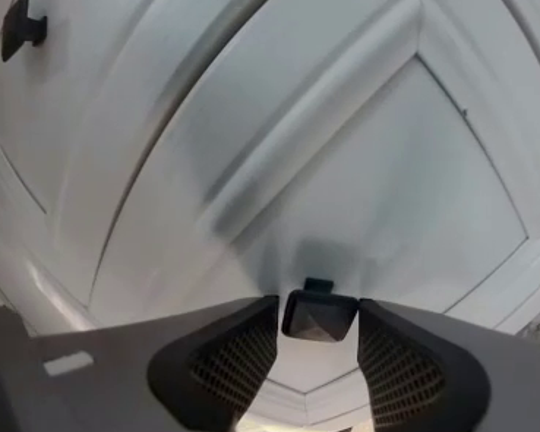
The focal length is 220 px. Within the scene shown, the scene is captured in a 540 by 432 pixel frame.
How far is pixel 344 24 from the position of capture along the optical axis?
0.192ft

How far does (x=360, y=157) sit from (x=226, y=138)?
2.29 inches

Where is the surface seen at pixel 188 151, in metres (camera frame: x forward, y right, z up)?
(0.097, -0.037, 0.028)

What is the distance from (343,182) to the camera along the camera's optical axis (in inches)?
3.66

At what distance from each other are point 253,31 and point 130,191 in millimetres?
97

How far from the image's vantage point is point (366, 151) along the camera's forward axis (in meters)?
0.087

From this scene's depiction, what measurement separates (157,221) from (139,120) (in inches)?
1.98

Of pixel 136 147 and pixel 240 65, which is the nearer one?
pixel 240 65

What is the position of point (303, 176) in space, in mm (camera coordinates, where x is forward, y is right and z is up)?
(96, 15, 17)

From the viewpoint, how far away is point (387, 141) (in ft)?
0.272

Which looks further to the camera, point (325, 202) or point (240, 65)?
point (325, 202)

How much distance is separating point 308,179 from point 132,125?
8.7 centimetres

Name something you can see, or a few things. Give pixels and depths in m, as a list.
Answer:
- drawer (343, 142): 0.088 m

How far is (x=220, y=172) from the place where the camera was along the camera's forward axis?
0.319 feet

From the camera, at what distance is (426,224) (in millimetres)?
93

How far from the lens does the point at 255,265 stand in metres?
0.116

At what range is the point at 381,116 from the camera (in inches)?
3.14

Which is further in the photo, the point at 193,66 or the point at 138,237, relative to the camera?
the point at 138,237
